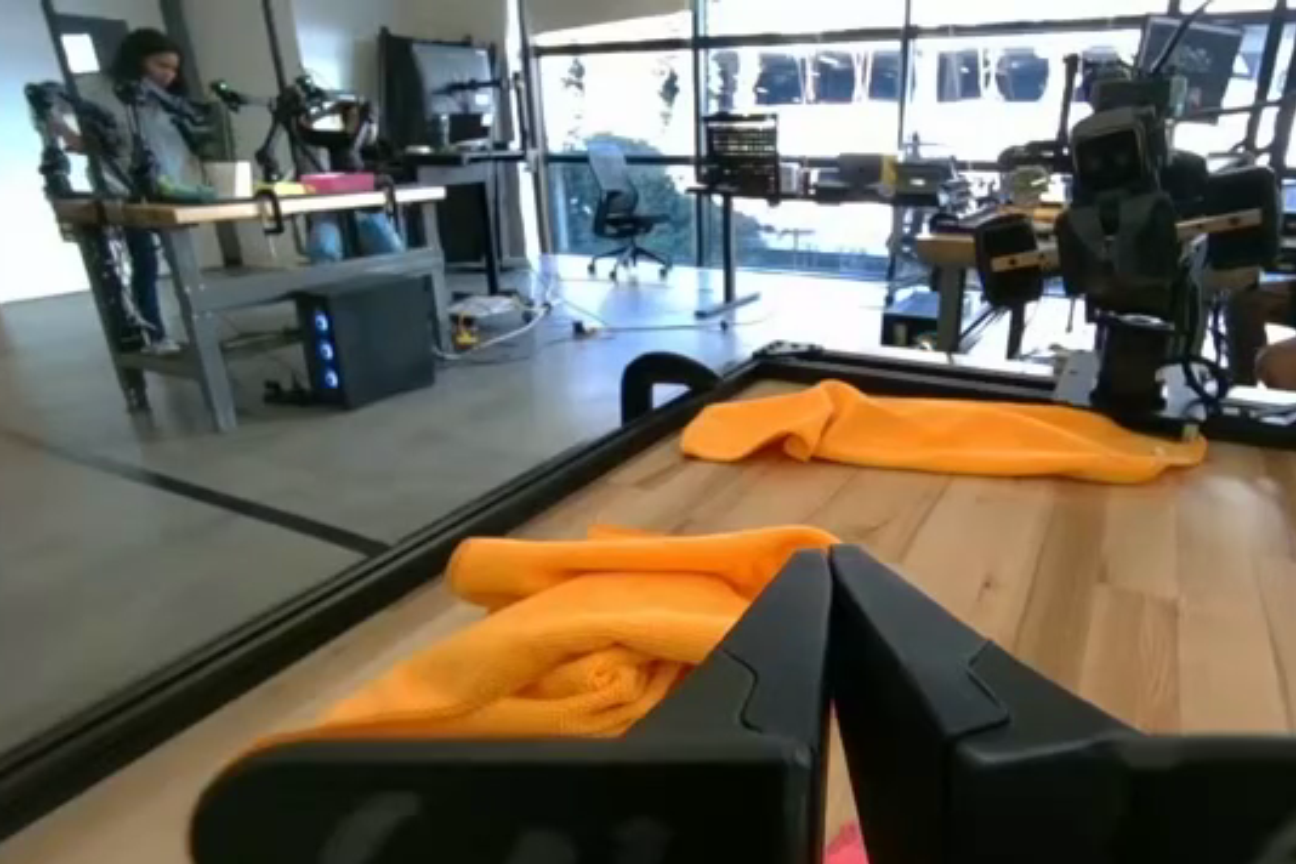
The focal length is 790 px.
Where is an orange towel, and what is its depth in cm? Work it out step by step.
Pixel: (988, 438)
Endpoints: (701, 417), (1205, 445)
Size in pixels = √((1205 − 701)² + (445 − 417)²) = 505 px
True size ≈ 42.4 cm
Depth = focal length × true size / size in pixels = 790 × 42.4 / 505 = 66.3 cm
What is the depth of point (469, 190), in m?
4.504
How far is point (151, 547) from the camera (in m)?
2.210
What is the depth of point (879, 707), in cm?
7.7
